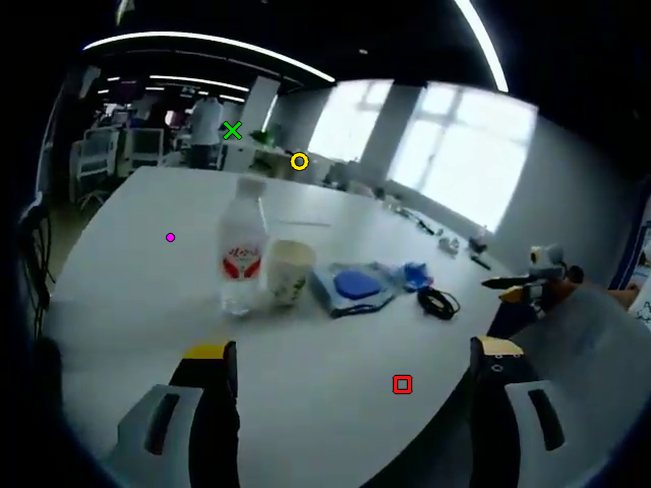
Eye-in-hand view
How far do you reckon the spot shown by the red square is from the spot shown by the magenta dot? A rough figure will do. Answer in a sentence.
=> distance from the spot shown by the red square to the spot shown by the magenta dot is roughly 48 centimeters
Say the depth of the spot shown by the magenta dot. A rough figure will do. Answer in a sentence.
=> The spot shown by the magenta dot appears at a camera distance of 32 centimeters.
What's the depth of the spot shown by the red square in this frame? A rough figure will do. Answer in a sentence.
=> From where the picture was taken, the spot shown by the red square is about 24 centimeters away.
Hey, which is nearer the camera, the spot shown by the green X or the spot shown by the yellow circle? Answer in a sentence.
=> For the spot shown by the green X versus the spot shown by the yellow circle, closer to the camera is the spot shown by the yellow circle.
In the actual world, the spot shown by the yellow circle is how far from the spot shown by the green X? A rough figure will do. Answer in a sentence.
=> Measured in 3D, the distance from the spot shown by the yellow circle to the spot shown by the green X is 286 centimeters.
